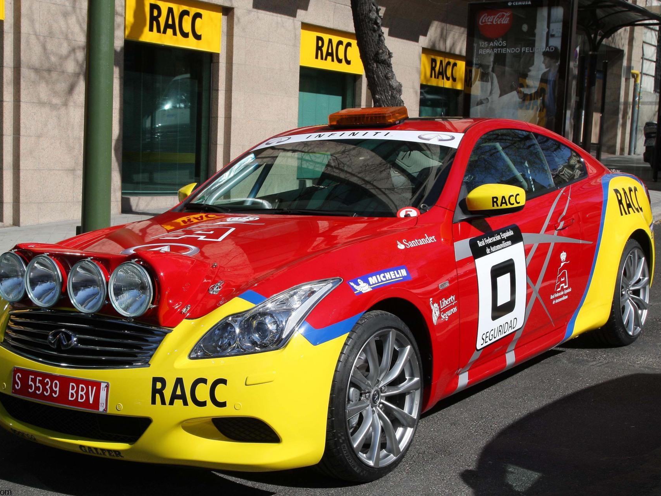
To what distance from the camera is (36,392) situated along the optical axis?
336cm

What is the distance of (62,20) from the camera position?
11.3 metres

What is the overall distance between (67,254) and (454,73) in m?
17.6

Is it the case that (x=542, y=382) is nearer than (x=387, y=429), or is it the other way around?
(x=387, y=429)

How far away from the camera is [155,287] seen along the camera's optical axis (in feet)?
10.8

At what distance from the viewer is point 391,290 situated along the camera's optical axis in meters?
3.61

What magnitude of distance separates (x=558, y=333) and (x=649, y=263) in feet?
5.13

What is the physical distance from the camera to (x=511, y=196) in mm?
4266

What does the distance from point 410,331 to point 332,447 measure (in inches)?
29.4

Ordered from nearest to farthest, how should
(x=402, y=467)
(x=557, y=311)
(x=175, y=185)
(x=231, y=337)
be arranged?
(x=231, y=337)
(x=402, y=467)
(x=557, y=311)
(x=175, y=185)

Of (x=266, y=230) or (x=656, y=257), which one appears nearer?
(x=266, y=230)

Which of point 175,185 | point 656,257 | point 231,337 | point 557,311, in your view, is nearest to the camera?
point 231,337

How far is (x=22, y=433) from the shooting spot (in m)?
3.48

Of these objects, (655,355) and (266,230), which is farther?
(655,355)

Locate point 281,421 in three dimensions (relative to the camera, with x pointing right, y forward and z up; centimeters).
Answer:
(-18, 313, -65)

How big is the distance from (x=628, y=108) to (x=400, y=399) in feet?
90.5

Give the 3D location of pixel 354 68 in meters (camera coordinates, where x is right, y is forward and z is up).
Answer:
(0.48, 16.76, 3.57)

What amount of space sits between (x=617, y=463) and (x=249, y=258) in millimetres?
1904

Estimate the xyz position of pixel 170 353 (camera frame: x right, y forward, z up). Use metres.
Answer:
(-0.61, 3.18, -0.40)

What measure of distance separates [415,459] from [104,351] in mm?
1519

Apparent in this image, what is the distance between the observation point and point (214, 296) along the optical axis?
333 cm

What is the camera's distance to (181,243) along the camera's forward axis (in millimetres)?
3802

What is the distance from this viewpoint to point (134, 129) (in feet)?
42.6
